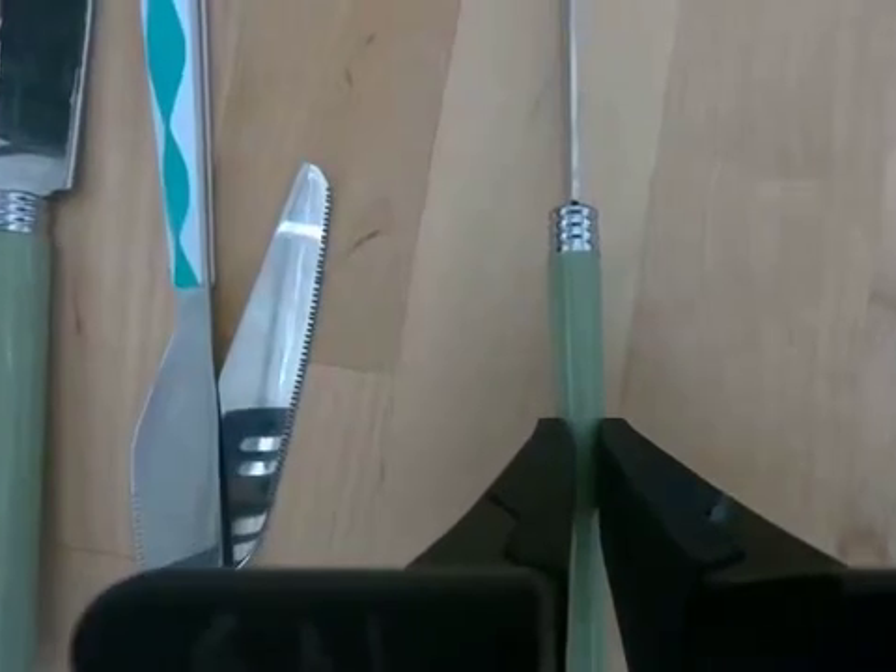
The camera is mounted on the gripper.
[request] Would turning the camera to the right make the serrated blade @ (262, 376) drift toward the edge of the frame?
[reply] yes
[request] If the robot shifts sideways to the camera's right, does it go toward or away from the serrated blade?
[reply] away from
